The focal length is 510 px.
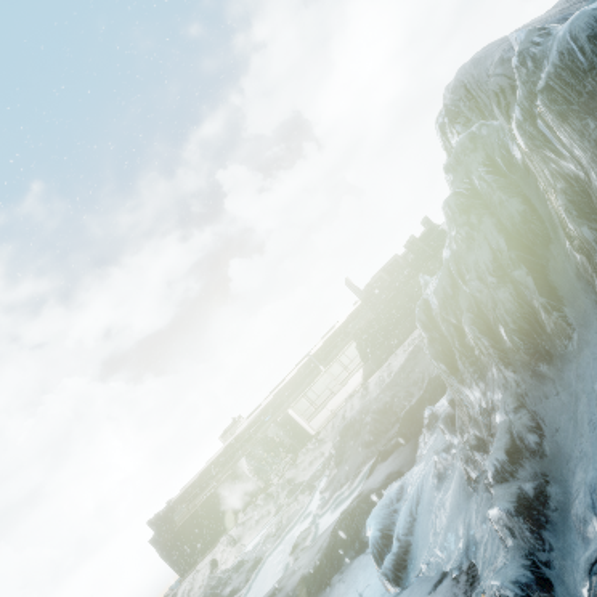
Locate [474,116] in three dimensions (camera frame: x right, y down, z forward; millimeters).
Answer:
(2693, -2764, 7941)

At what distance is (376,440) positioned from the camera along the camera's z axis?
66.4 feet

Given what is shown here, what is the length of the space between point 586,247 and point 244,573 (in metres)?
21.8

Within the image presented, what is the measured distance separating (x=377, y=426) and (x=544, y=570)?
1609 centimetres

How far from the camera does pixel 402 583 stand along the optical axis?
855 centimetres

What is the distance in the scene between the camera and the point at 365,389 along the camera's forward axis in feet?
111

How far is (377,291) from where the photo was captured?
39486 mm

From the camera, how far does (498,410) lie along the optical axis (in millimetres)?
5995

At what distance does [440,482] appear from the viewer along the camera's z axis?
29.9 ft

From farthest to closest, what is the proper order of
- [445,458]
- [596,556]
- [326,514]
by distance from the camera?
[326,514]
[445,458]
[596,556]

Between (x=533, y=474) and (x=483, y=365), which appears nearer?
(x=533, y=474)

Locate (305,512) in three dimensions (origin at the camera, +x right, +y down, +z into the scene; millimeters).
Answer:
(366, 9968, 23480)

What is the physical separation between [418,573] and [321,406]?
97.1 ft

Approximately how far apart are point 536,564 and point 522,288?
111 inches

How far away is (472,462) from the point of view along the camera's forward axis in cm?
742

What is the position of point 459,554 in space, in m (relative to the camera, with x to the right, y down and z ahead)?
(2.29, 3.64, 7.16)

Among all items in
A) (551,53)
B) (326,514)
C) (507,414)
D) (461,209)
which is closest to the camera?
(551,53)

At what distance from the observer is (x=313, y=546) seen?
1542cm

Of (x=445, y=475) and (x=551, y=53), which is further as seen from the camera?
(x=445, y=475)

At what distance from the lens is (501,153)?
671cm

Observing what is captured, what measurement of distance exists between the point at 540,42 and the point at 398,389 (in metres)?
18.2

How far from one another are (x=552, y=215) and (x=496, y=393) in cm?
212

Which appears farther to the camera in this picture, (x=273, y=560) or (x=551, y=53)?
(x=273, y=560)
